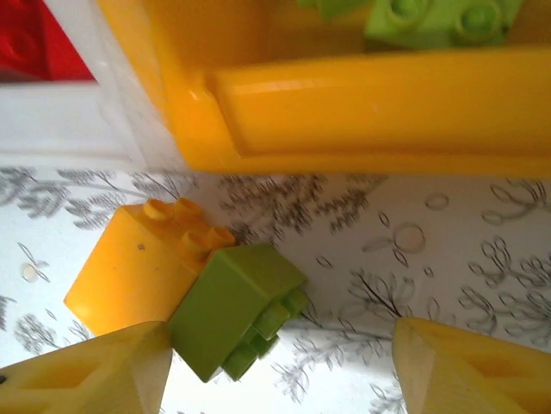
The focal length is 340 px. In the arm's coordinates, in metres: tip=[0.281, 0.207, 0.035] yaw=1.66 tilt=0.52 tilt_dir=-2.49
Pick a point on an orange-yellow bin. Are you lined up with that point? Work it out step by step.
Orange-yellow bin: at (344, 112)
Spot straight below the gripper: (282, 335)
Offset right in the image ≈ 0.021 m
Offset up in the image ≈ 0.052 m
Image right, in the arm's axes = (cos(yaw), sin(yaw)) = (cos(1.66), sin(1.66)) = (-0.089, 0.996)
Image up, in the arm's axes = (-sin(yaw), cos(yaw)) = (-0.996, -0.089)
Move = offset right × image right + offset up × image up = 0.021 × (-0.089, 0.996) + 0.052 × (-0.996, -0.089) = (-0.054, 0.016) m
Goal = tip + move = (0.281, 0.207) + (-0.054, 0.016) = (0.227, 0.223) m
Length of the move = √((-0.054)² + 0.016²) = 0.056 m
Lined up (within 0.02 m)? 0.056 ≥ 0.02, so no
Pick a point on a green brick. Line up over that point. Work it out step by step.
Green brick: at (237, 310)
Spot straight below the gripper: (282, 335)
Offset right in the image ≈ -0.009 m
Offset up in the image ≈ 0.008 m
Image right, in the arm's axes = (cos(yaw), sin(yaw)) = (cos(1.66), sin(1.66)) = (-0.089, 0.996)
Image up, in the arm's axes = (-sin(yaw), cos(yaw)) = (-0.996, -0.089)
Move = offset right × image right + offset up × image up = -0.009 × (-0.089, 0.996) + 0.008 × (-0.996, -0.089) = (-0.007, -0.010) m
Goal = tip + move = (0.281, 0.207) + (-0.007, -0.010) = (0.274, 0.197) m
Length of the move = √((-0.007)² + (-0.010)²) = 0.012 m
Lined up before the move (within 0.02 m)? 0.012 < 0.02, so yes
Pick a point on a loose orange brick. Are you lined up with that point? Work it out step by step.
Loose orange brick: at (129, 272)
Spot straight below the gripper: (282, 335)
Offset right in the image ≈ -0.042 m
Offset up in the image ≈ 0.018 m
Image right, in the arm's axes = (cos(yaw), sin(yaw)) = (cos(1.66), sin(1.66)) = (-0.089, 0.996)
Image up, in the arm's axes = (-sin(yaw), cos(yaw)) = (-0.996, -0.089)
Move = offset right × image right + offset up × image up = -0.042 × (-0.089, 0.996) + 0.018 × (-0.996, -0.089) = (-0.014, -0.043) m
Goal = tip + move = (0.281, 0.207) + (-0.014, -0.043) = (0.267, 0.164) m
Length of the move = √((-0.014)² + (-0.043)²) = 0.045 m
Lined up (within 0.02 m)? 0.045 ≥ 0.02, so no
